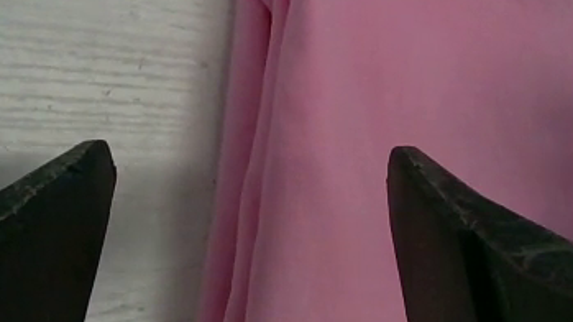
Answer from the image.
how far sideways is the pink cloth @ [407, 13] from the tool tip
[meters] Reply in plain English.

The left/right displacement of the pink cloth @ [407, 13] relative to the tool tip is 0.055 meters right.

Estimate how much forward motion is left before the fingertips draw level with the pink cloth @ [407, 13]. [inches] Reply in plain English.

Moving straight along its axis, the tool tip reaches the level of the pink cloth @ [407, 13] after 3.5 inches.

